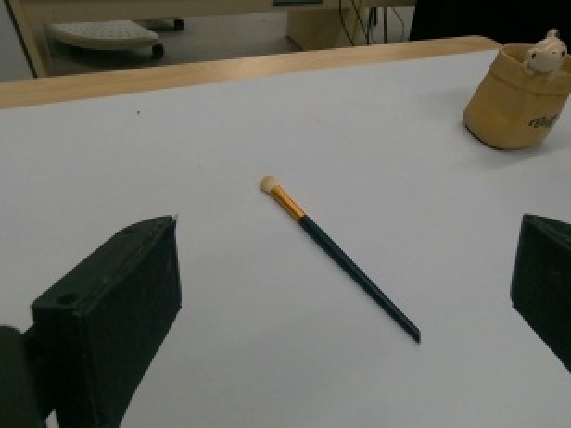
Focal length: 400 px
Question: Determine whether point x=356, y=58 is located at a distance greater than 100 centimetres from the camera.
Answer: No.

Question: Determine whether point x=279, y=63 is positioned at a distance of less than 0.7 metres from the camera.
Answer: Yes.

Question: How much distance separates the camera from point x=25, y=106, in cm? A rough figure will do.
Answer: 39

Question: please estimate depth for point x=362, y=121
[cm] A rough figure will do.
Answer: 39

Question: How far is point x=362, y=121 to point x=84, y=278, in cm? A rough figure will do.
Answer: 35

